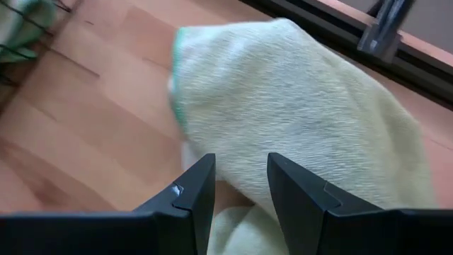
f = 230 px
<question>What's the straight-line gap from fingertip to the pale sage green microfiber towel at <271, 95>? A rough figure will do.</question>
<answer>5 cm</answer>
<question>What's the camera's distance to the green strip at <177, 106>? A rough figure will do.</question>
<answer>17 cm</answer>
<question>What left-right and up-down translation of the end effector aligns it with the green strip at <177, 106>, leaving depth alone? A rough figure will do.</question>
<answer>Left 5 cm; up 1 cm</answer>
